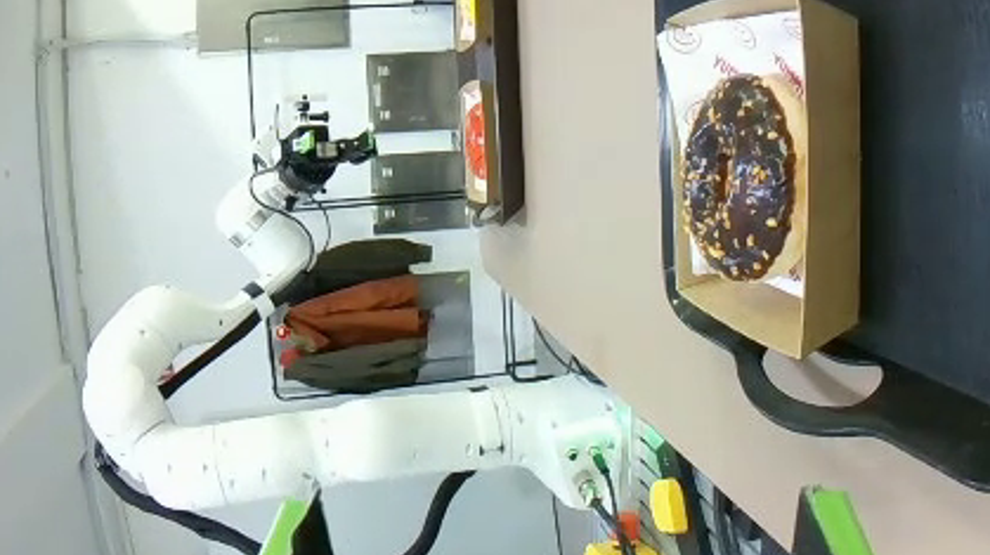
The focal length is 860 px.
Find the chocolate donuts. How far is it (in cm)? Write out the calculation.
Location: (736, 178)
Opposite edges: (739, 74), (739, 279)
Apparent size = 279 - 74 = 205 px
Physical size ≈ 9.2 cm
Distance from the camera = focal length × physical size / apparent size = 860 × 9.2 / 205 = 38.6 cm
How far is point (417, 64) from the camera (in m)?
4.451
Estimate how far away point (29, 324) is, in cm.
353.2
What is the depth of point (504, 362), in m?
4.563
